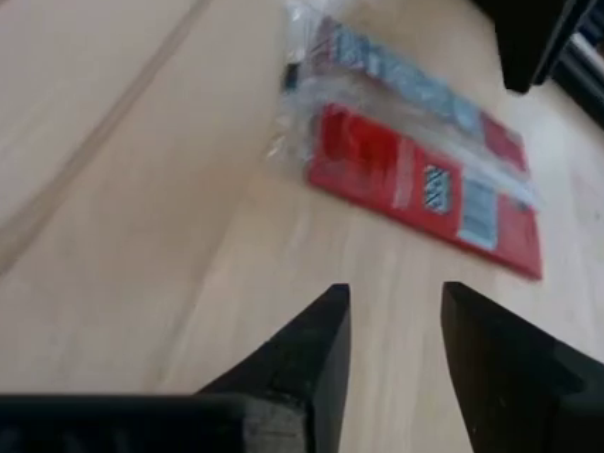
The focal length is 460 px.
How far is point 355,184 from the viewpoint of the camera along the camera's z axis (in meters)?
0.201

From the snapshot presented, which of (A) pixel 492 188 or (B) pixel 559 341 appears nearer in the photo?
(B) pixel 559 341

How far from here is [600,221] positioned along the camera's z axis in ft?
1.101

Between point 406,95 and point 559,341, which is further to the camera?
point 406,95

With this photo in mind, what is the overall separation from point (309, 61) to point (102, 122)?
107 mm

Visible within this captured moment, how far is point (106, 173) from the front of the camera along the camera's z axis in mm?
147

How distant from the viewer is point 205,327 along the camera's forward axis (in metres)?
0.142

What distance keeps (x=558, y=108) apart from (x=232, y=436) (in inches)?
17.17

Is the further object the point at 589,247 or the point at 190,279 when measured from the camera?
the point at 589,247

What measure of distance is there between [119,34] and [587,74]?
0.440m

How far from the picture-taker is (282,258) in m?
0.167

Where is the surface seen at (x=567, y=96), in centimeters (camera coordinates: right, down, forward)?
(25.6, -12.5, 41.3)

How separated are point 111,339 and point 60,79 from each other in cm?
8.4

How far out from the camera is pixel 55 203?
135 millimetres

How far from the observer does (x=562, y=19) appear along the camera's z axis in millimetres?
186

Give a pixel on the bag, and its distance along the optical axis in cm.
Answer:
(419, 164), 23.1 cm

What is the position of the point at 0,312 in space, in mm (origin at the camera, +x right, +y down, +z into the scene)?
(-73, 21, 119)

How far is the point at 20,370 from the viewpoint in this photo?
0.116 metres
